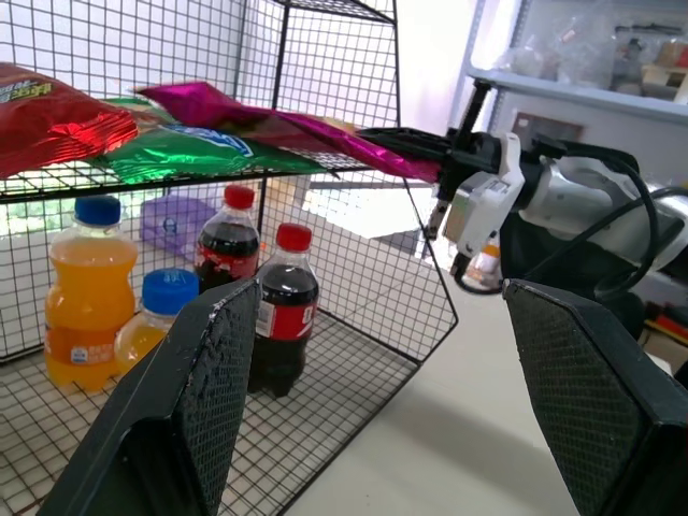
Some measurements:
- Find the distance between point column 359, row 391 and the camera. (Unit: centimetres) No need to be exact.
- around 41 centimetres
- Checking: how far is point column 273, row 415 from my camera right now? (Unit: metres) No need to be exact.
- around 0.36 metres
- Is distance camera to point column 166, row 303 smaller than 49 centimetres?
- yes
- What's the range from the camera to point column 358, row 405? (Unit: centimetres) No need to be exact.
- around 39 centimetres
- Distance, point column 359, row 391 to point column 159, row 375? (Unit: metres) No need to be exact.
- around 0.37 metres
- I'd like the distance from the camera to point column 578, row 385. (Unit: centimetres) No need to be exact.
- around 7 centimetres
